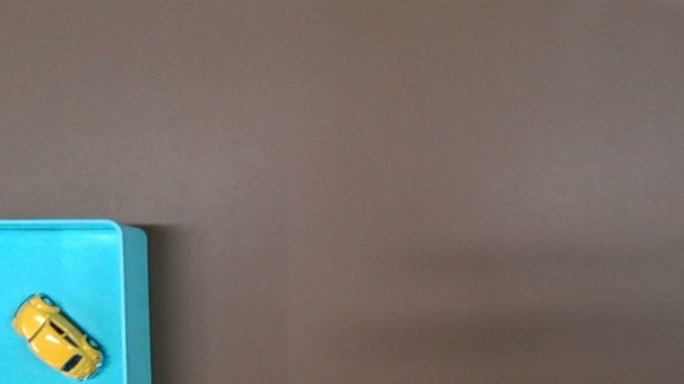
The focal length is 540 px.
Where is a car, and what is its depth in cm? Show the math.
Position in the image: (57, 337)
Opposite edges: (21, 306), (92, 373)
Size in the image = sqrt((92 - 21)^2 + (373 - 306)^2) = 98 px
Actual size: about 10.8 cm
Depth = focal length * actual size / size in the image = 540 * 10.8 / 98 = 59.5 cm
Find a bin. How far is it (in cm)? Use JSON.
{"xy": [139, 348], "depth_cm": 57.0}
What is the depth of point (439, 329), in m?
0.613
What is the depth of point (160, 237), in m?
0.605
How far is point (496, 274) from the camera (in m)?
0.608
